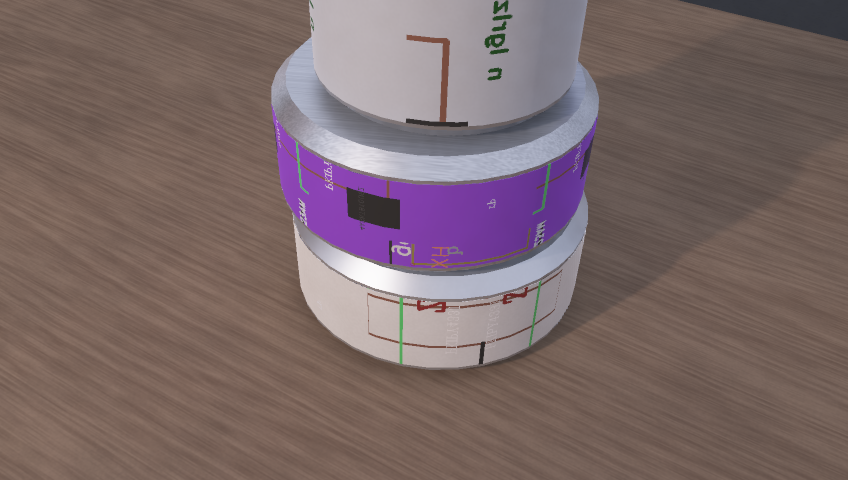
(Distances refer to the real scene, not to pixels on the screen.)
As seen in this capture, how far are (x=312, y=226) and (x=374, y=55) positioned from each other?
0.167 ft

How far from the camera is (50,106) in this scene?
31.8 centimetres

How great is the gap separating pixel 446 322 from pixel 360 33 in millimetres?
76

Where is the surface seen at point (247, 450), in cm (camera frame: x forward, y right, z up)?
(19.8, -4.4, -5.3)

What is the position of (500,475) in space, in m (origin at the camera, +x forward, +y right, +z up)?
(0.194, 0.019, -0.058)

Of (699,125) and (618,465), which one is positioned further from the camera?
(699,125)

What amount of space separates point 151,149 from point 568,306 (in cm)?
16.7

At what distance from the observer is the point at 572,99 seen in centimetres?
19.5

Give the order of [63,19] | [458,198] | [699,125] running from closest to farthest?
[458,198], [699,125], [63,19]

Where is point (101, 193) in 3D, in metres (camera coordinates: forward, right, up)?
(0.276, -0.113, 0.016)

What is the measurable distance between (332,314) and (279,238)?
0.175 ft

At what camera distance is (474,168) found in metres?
0.176

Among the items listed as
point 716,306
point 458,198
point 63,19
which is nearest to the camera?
point 458,198

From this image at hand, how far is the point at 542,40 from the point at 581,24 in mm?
18

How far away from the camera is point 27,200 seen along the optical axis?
0.272 metres

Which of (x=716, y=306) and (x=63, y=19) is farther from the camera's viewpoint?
(x=63, y=19)

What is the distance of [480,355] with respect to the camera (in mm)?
212

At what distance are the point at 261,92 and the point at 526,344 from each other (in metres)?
0.173

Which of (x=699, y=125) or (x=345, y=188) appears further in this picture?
(x=699, y=125)

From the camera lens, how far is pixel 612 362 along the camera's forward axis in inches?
8.76

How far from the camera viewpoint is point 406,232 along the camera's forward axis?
7.27 inches

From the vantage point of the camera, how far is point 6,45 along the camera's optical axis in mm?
357

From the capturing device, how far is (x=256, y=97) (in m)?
0.327
